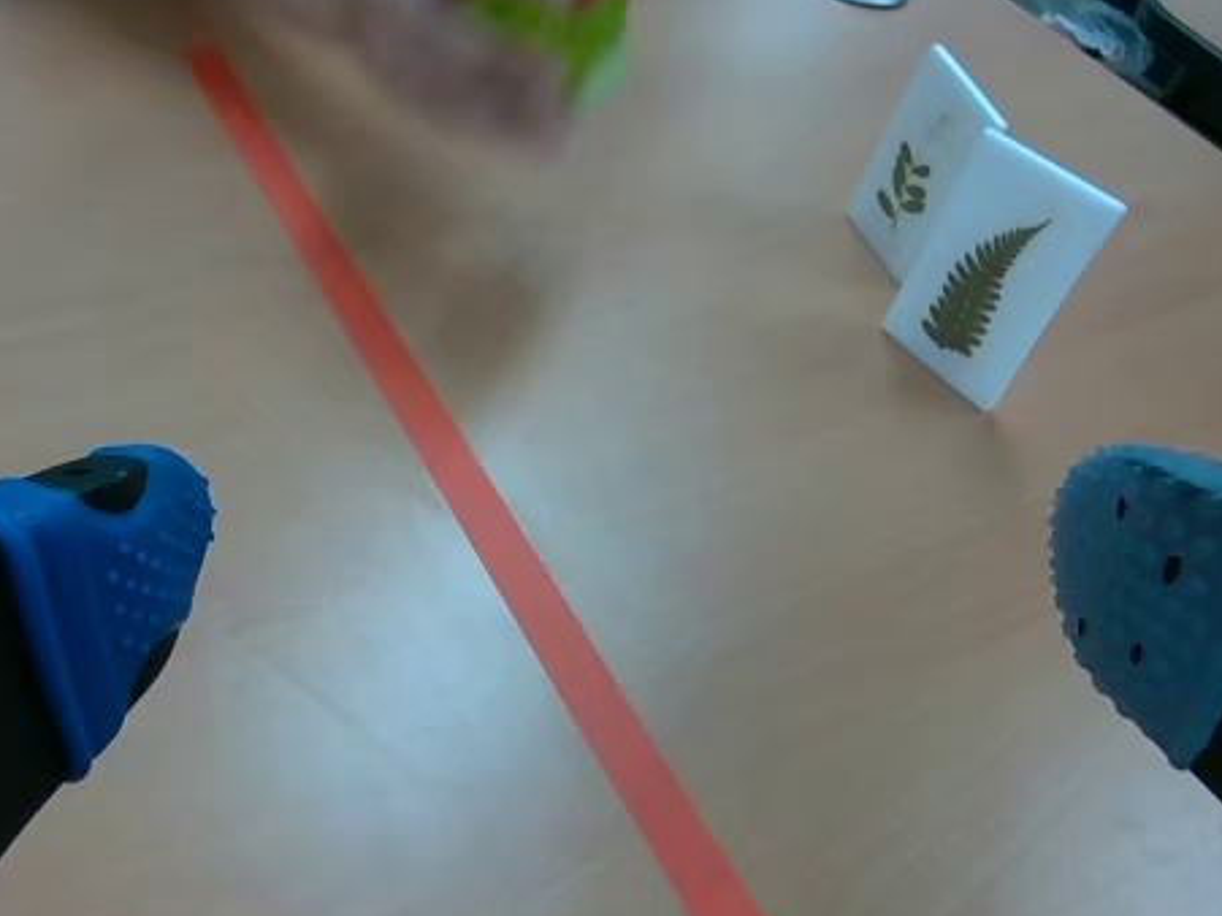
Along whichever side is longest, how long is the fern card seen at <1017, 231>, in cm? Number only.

10.4

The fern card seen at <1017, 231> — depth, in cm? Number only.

43.6

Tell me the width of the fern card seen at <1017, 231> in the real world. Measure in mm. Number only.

60

